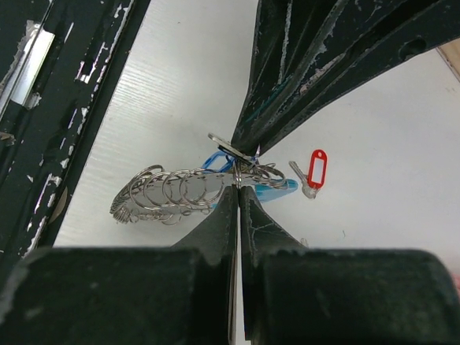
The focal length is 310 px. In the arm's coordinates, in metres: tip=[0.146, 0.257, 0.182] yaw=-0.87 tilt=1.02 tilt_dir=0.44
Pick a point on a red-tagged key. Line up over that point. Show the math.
Red-tagged key: pixel (318, 159)
Going straight down, the gripper lands at: (214, 189)
Error right in the image ≈ 0.175 m
Error up in the image ≈ 0.032 m
Image right, in the arm's axes = (cos(yaw), sin(yaw)) = (cos(-0.87), sin(-0.87)) = (0.645, -0.764)
Image up, in the arm's axes = (-sin(yaw), cos(yaw)) = (0.764, 0.645)
Move = error right × image right + error up × image up = 0.175 × (0.645, -0.764) + 0.032 × (0.764, 0.645) = (0.137, -0.113) m
New position = tip + move = (0.146, 0.257) + (0.137, -0.113) = (0.283, 0.144) m
Length of the move = √(0.137² + (-0.113)²) = 0.178 m
Lined up before moving (within 0.02 m)? 0.178 ≥ 0.02, so no
